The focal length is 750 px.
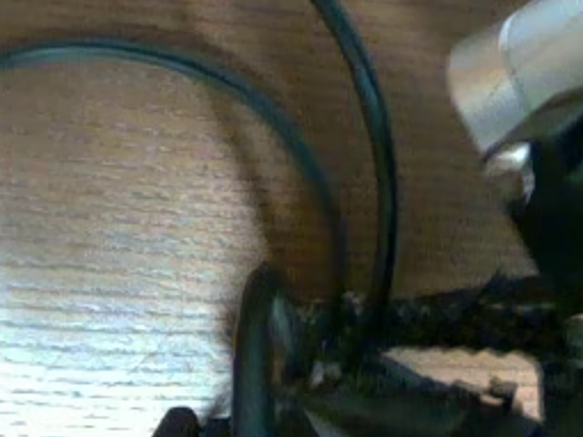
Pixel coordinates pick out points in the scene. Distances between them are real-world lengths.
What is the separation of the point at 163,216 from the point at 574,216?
0.372 ft

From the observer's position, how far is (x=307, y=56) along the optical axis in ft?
0.606

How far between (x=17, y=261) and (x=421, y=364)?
0.108 meters

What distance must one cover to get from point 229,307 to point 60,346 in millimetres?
42

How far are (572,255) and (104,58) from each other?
4.73 inches

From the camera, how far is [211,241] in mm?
184

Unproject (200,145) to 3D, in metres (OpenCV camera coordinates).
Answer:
(-0.023, -0.018, 0.180)

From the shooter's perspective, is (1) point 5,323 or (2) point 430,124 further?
(2) point 430,124

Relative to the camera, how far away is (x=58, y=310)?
6.89 inches

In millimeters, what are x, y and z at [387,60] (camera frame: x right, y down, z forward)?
(24, -40, 191)

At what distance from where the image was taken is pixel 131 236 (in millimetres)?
178

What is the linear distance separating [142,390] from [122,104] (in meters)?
0.070

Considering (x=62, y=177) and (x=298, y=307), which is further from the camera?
(x=298, y=307)

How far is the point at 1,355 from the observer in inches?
6.79

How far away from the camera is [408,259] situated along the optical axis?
0.655ft

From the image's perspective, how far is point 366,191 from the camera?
194 millimetres

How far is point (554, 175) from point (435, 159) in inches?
4.57

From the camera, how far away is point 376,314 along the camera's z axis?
0.593 ft

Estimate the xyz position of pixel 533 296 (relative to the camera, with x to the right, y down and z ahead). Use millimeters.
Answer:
(43, 14, 136)

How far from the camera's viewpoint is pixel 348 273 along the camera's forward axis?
0.195 metres
